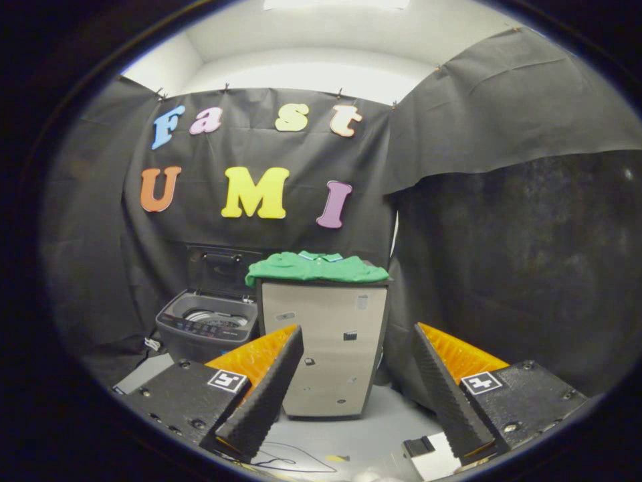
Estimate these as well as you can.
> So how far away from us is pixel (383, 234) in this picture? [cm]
Approximately 115.7cm.
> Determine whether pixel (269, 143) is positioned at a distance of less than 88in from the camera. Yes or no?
Yes.
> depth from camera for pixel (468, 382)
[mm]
Approximately 54mm.
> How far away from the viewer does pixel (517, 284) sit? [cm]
Approximately 39.8cm.
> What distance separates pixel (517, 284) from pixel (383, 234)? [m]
Approximately 0.805m.
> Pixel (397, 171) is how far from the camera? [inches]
Approximately 40.5in.
